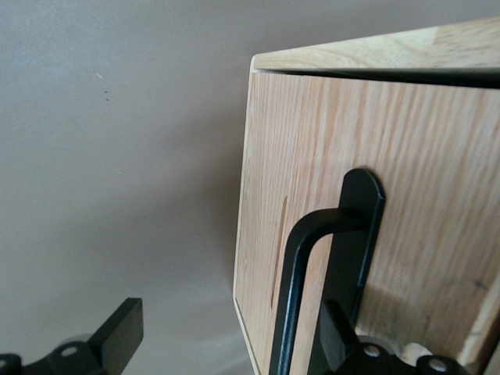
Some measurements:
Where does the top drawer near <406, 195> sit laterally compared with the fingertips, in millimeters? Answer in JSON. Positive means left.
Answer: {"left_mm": -72}
